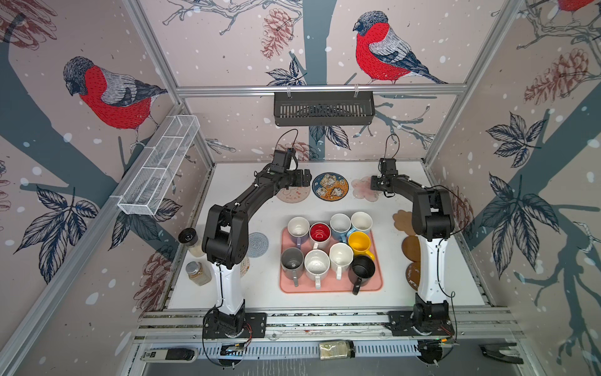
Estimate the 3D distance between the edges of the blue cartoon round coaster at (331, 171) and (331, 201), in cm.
17.1
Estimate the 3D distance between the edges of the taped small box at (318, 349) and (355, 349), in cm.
11.0
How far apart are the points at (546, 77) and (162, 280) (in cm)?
140.6
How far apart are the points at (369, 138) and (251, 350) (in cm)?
100.8
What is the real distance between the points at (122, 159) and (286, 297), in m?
0.702
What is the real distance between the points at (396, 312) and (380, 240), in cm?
26.3
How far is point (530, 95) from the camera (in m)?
0.671
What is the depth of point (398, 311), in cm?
76.4
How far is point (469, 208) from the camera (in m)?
0.951
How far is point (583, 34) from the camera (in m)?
0.540
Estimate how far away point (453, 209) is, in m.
1.062
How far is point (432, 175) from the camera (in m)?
1.231
